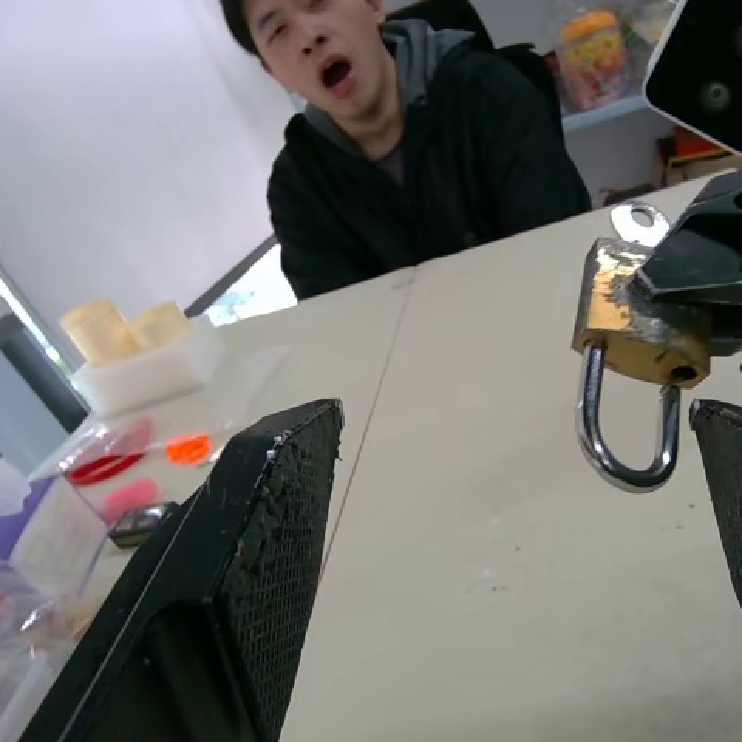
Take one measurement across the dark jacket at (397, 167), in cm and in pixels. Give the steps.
Physical size ≈ 42.4 cm
Endpoints: (270, 207), (552, 119)
Size in the image = √((552 − 270)² + (207 − 119)²) = 295 px
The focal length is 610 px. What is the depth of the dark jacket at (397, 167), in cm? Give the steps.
Distance from the camera = focal length × physical size ÷ size in the image = 610 × 42.4 ÷ 295 = 87.7 cm
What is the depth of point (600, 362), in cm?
10.4
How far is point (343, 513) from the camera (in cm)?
36.1
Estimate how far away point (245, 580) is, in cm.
6.3
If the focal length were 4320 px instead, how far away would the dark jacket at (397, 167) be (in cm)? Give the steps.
Distance from the camera = focal length × physical size ÷ size in the image = 4320 × 42.4 ÷ 295 = 620.9 cm
